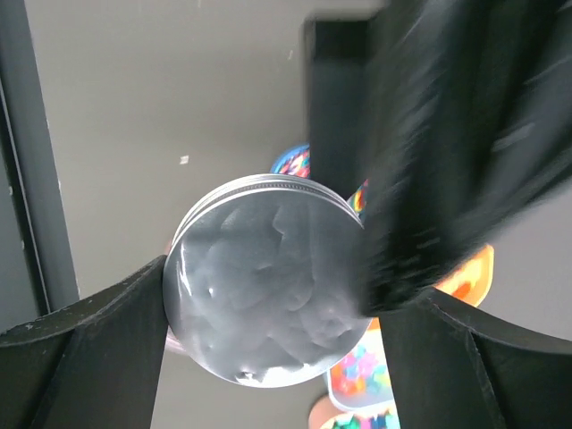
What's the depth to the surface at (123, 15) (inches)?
Around 12.0 in.
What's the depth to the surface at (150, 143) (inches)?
Roughly 13.1 in.
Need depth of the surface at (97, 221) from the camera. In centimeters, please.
34.4 cm, roughly.
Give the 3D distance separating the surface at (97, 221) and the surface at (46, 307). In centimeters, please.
About 11.3 cm.
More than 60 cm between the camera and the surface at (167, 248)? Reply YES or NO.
NO.
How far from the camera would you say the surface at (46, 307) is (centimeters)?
Roughly 36.2 cm.
